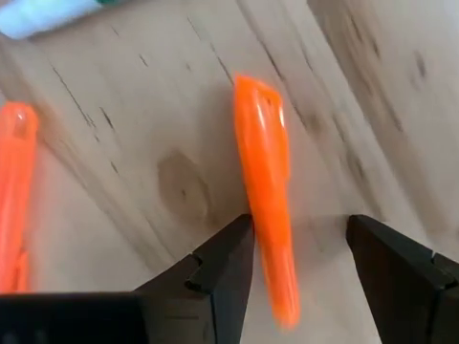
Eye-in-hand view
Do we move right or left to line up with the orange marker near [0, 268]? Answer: left
